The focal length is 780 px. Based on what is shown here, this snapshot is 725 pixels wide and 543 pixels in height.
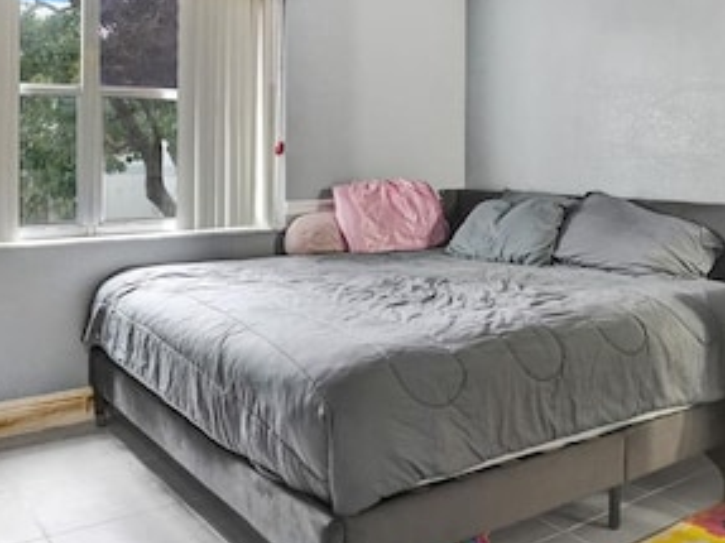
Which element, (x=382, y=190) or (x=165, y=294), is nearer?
(x=165, y=294)

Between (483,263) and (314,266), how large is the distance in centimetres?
84

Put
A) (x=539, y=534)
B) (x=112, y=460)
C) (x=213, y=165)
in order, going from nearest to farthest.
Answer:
(x=539, y=534) < (x=112, y=460) < (x=213, y=165)

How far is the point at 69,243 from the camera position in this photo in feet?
11.5

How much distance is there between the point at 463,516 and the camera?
2201mm

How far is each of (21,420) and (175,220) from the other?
3.68ft

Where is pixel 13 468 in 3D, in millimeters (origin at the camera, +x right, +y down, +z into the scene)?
(-1352, 747, 3128)

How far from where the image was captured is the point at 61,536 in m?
2.59

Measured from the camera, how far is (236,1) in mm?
3817

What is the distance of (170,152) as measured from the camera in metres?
3.85

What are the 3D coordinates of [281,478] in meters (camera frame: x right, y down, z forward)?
(-0.21, 0.53, 2.14)

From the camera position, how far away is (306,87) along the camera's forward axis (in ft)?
13.6

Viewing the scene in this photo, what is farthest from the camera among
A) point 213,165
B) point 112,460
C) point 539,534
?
point 213,165

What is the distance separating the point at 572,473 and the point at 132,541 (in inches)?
54.2

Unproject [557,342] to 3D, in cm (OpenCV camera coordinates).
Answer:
(59, 20, 241)

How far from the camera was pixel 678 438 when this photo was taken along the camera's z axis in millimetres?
2793

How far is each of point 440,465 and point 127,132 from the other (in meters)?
2.40

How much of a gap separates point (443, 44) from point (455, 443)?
317 centimetres

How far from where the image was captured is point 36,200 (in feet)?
11.6

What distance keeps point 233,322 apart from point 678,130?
2444 millimetres

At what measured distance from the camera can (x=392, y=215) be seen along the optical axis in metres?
4.25

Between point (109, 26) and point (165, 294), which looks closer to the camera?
point (165, 294)

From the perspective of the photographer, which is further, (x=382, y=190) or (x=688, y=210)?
(x=382, y=190)
